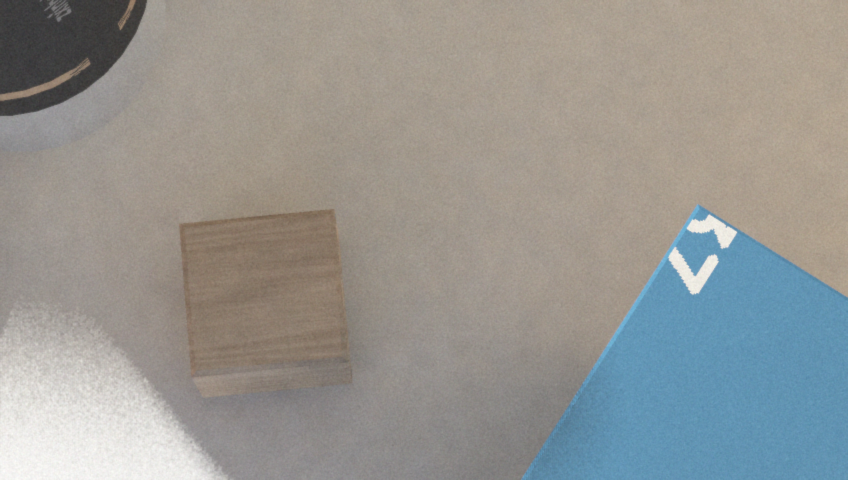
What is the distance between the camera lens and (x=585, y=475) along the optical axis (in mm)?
516

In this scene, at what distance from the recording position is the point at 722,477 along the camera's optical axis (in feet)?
1.692

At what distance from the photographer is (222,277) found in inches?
26.97

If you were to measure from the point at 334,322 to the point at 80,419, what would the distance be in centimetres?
8.1

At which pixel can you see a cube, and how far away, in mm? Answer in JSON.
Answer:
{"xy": [265, 303], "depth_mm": 684}

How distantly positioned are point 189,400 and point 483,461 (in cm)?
7.9

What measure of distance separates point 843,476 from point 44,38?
9.01 inches

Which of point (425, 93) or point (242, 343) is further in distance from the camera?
point (425, 93)

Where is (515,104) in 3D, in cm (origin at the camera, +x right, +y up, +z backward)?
(2.5, 3.7, -73.4)

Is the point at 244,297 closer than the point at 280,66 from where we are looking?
Yes

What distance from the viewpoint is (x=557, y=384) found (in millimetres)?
719

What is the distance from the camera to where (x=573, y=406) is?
51.8 centimetres

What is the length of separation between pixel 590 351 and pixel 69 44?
164mm

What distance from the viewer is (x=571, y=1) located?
74.0cm

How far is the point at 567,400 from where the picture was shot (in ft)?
2.358

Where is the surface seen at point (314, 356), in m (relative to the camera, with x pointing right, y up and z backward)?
(-0.027, -0.029, -0.681)

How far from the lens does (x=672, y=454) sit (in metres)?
0.516

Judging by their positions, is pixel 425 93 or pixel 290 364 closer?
pixel 290 364
